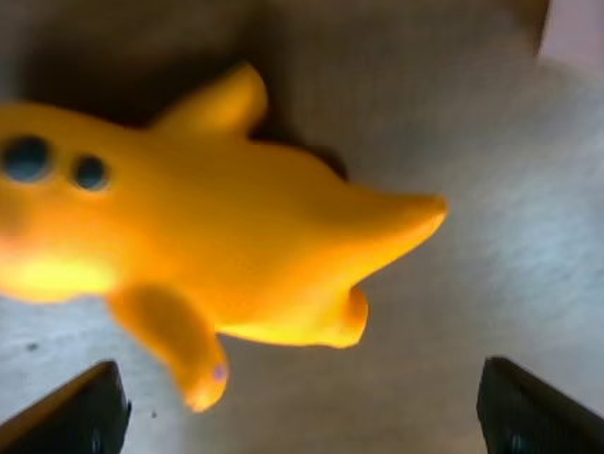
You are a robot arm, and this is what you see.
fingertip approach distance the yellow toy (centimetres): 4.7
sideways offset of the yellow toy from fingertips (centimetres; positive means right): -3.7
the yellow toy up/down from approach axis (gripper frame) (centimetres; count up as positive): +1.5
